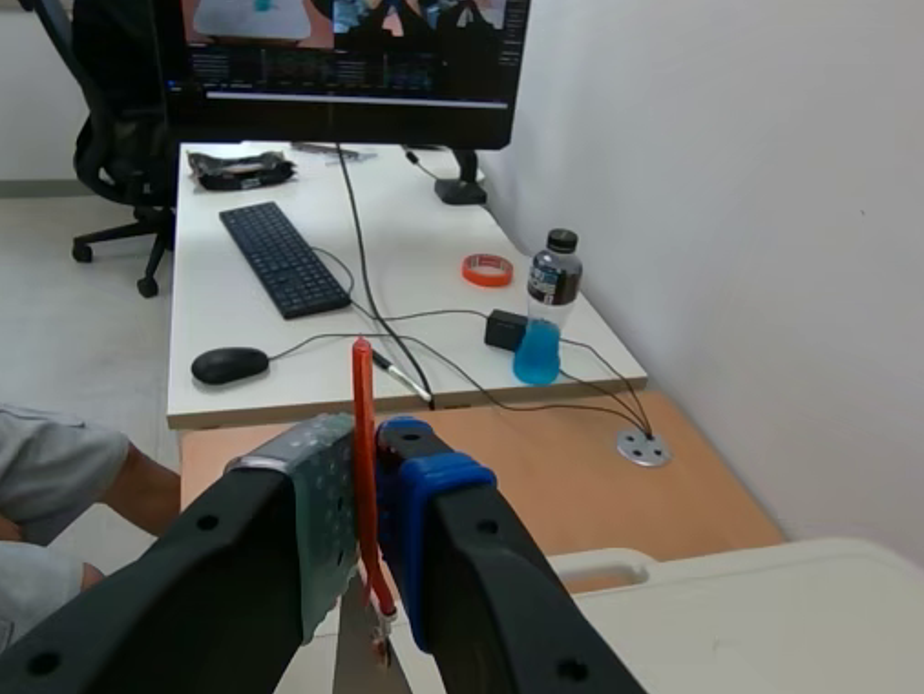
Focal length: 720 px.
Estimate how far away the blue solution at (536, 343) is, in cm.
105.8
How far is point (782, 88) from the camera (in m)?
0.798
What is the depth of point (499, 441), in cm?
94.8
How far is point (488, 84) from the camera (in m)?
1.235
